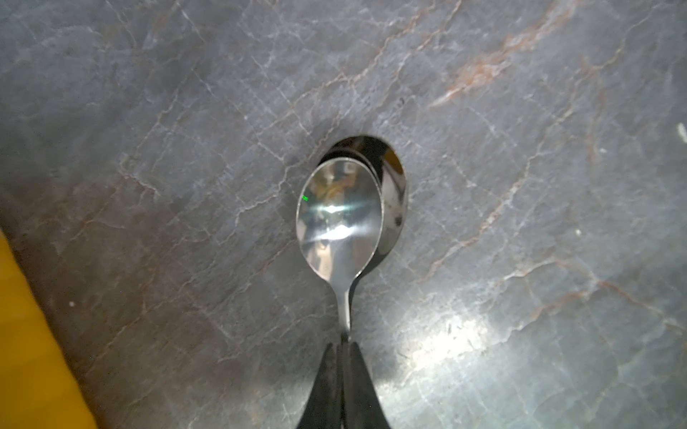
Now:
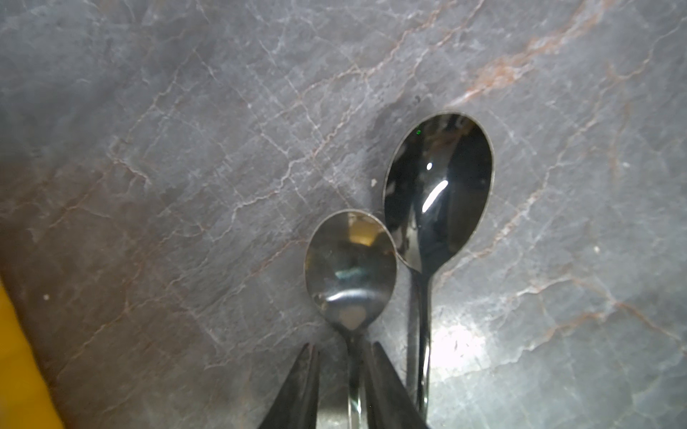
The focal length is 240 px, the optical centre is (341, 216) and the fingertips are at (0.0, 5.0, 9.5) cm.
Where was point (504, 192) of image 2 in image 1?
[487, 184]
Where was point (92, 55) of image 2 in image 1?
[99, 80]
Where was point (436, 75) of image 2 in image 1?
[418, 77]
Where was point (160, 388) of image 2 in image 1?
[178, 381]
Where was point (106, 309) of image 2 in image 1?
[126, 312]
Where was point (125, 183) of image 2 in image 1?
[136, 196]
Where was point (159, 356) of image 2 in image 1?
[176, 352]
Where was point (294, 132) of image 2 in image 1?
[288, 139]
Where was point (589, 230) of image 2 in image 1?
[570, 214]
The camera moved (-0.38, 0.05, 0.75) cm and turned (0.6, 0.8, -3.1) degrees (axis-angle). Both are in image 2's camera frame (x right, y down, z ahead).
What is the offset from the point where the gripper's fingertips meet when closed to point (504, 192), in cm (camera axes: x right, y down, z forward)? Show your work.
Match in image 1: (487, 184)
Lens distortion: small
Corrected for the turn = (487, 184) rotated by (-0.6, -0.8, 3.1) degrees = (484, 195)
Parallax in x = 484 - 504 = -20 px
Pixels from centre = 484 - 341 = 143 px
Depth = (focal length * move right - pixels from centre * move ahead) / parallax = (240 * (-0.38) - 143 * 0.75) / (-20) = (-91.2 - 107.25) / (-20) = -198.45 / (-20) = 9.9 cm
Right of the camera = (x - centre x) * depth / focal length = (504 - 341) * 9.9 / 240 = 6.7 cm
Down from the camera = (y - centre y) * depth / focal length = (192 - 216) * 9.9 / 240 = -1.0 cm
Offset = (right, down, depth) - fingertips = (6.7, -1.0, 9.9) - (0.0, 5.0, 9.5) = (6.7, -6.0, 0.4) cm
If I closed now, would that point be between the fingertips? no
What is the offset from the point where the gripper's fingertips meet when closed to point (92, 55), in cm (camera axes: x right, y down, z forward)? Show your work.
Match in image 1: (99, 80)
Lens distortion: small
Corrected for the turn = (99, 80) rotated by (-0.6, -0.8, 3.1) degrees = (101, 68)
Parallax in y = 68 - 55 = 13 px
Pixels from centre = 68 - 216 = -148 px
Depth = (focal length * move down - pixels from centre * move ahead) / parallax = (240 * 0.05 - (-148) * 0.75) / 13 = (12 - (-111)) / 13 = 123 / 13 = 9.5 cm
Right of the camera: about -9.8 cm
Down from the camera: about -6.0 cm
Offset = (right, down, depth) - fingertips = (-9.8, -6.0, 9.5) - (0.0, 5.0, 9.5) = (-9.8, -11.0, 0.0) cm
If I closed now, would that point be between the fingertips? no
